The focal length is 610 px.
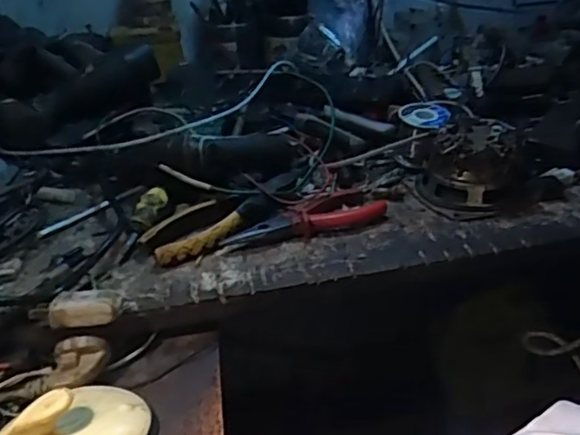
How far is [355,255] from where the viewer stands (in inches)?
19.58

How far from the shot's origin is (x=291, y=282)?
0.469m

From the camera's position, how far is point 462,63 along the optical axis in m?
0.835

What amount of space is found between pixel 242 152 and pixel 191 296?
18.6 centimetres

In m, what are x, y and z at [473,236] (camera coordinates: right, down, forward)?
(0.156, 0.016, 0.510)

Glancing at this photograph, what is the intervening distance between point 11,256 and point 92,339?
15.0 cm

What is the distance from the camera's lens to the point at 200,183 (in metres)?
0.551

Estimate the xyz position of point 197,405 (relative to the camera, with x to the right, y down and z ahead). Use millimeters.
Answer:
(-61, 125, 407)

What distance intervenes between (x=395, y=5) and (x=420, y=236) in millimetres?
644

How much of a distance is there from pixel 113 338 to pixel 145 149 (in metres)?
0.205

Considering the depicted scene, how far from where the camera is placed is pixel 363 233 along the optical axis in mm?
528

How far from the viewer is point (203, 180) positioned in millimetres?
552

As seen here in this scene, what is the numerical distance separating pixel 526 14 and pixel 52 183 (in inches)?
28.02

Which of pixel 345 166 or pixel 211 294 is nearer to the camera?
pixel 211 294

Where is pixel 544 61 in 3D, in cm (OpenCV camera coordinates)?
(33.8, -20.8, 79.5)

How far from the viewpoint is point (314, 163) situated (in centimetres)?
61.8

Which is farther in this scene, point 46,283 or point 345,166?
point 345,166

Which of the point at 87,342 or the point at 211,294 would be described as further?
the point at 211,294

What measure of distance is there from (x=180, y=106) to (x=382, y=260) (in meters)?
0.431

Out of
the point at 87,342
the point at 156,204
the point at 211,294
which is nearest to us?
the point at 87,342

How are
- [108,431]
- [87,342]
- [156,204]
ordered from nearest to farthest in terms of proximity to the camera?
[108,431] < [87,342] < [156,204]

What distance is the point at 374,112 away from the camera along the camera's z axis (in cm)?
68.7

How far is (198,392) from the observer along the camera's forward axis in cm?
41.8
